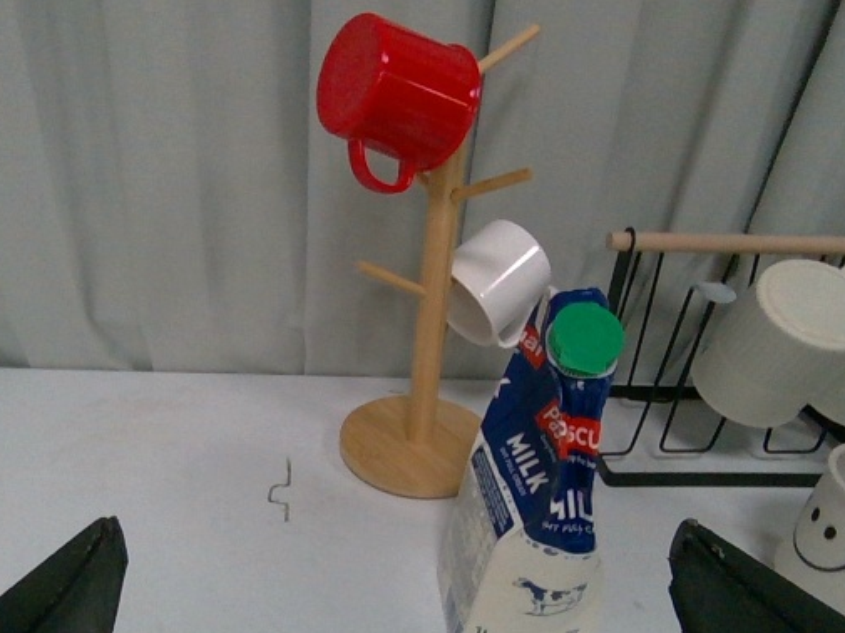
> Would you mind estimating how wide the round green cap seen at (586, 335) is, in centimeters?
About 3.1 cm.
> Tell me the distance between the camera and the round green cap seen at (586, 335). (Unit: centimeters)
About 28.0 cm.
